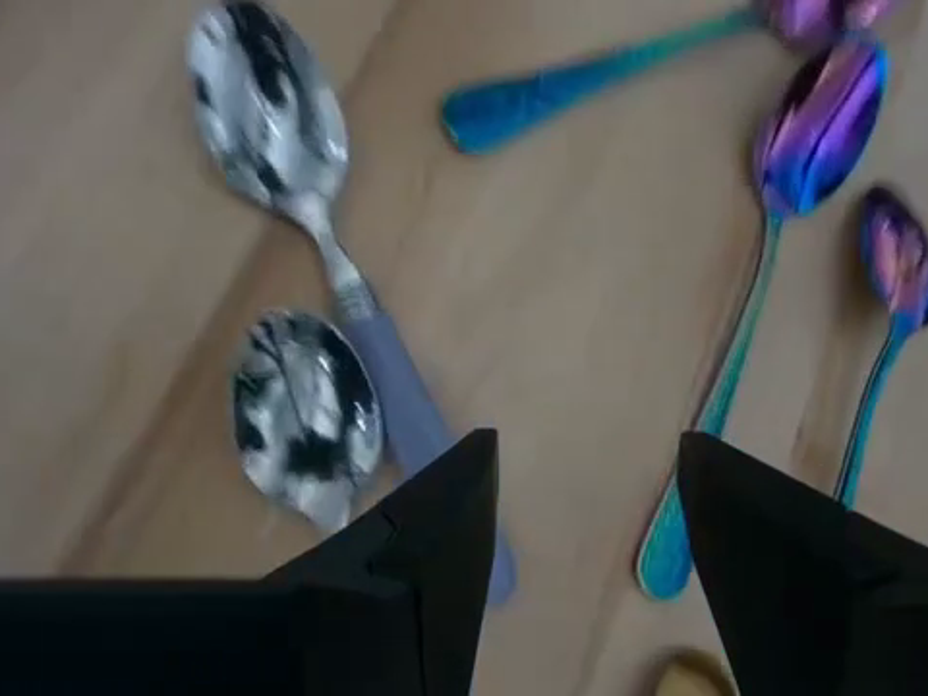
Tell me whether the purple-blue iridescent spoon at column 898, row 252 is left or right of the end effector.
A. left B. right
B.
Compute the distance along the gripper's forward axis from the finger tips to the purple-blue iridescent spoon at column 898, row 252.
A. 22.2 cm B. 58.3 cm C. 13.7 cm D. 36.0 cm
C.
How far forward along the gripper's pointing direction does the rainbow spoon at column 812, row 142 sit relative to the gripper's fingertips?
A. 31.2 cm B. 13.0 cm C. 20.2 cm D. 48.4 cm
B.
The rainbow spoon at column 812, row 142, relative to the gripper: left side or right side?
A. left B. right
B.
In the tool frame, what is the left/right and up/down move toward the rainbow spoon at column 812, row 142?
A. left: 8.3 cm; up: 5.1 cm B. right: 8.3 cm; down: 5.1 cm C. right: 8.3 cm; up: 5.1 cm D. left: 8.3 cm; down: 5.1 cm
C.
